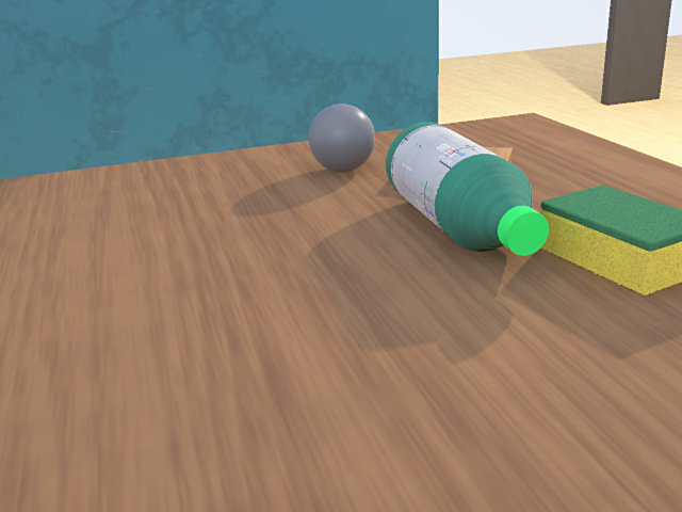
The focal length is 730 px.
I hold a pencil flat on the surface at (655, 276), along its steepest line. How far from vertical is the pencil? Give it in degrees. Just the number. 0
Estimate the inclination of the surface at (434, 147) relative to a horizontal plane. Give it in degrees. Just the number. 29
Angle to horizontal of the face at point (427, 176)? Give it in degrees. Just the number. 64
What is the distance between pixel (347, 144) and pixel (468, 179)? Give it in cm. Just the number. 21.6
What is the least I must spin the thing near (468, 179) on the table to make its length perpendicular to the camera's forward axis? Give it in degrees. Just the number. 74
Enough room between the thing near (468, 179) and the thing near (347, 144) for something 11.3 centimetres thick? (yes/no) No.
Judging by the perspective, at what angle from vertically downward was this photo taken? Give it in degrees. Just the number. 66
